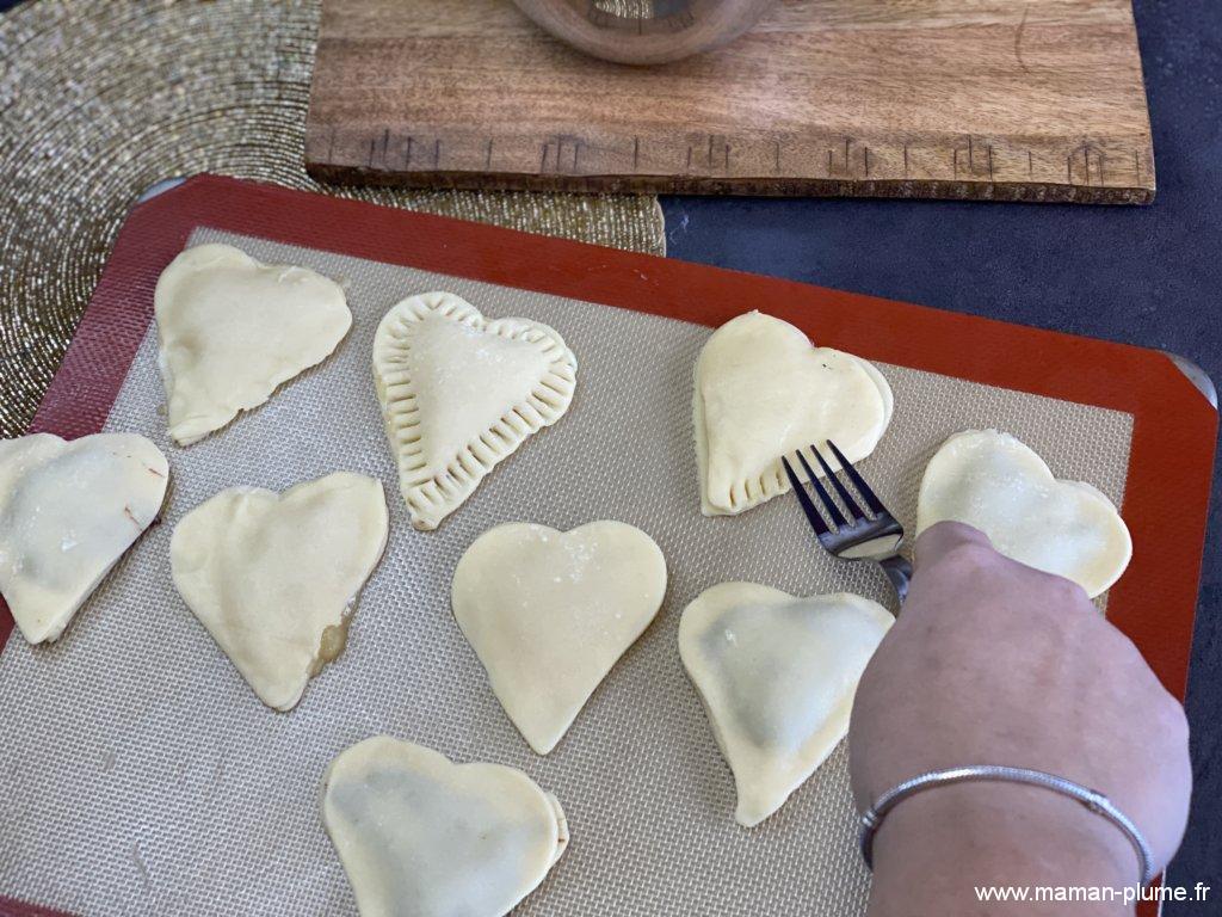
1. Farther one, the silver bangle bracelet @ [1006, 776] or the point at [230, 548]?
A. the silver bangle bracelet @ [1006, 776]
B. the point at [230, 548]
B
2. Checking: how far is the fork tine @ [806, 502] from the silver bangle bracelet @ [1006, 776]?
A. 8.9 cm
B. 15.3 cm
B
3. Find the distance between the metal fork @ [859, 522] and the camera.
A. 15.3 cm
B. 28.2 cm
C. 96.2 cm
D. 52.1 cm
D
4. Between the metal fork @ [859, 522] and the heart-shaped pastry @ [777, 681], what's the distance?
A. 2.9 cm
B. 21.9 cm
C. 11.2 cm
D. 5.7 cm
D
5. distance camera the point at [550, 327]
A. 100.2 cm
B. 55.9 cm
B
